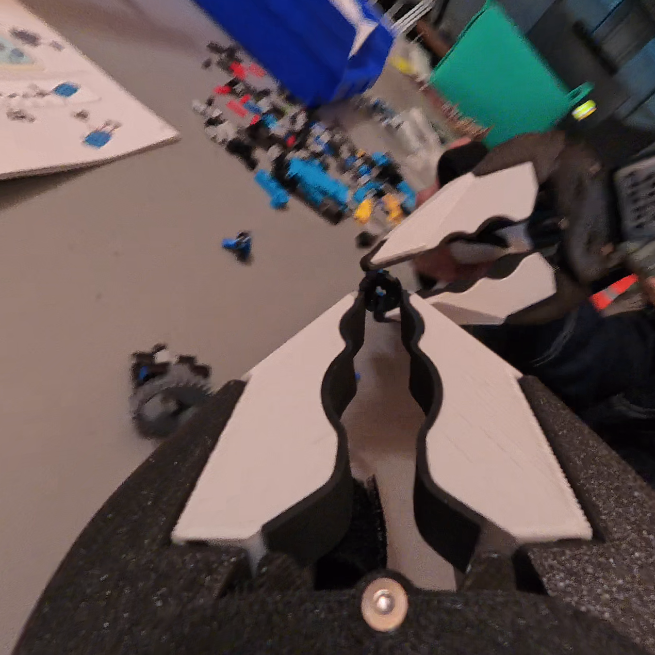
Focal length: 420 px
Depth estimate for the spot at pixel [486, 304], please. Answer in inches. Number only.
7.0
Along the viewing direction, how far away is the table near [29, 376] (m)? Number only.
0.166
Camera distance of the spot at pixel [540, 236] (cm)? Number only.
20.6
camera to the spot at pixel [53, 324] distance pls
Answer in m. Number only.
0.183
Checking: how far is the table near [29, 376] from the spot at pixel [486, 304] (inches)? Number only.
7.0
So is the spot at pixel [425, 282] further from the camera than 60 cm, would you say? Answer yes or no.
no
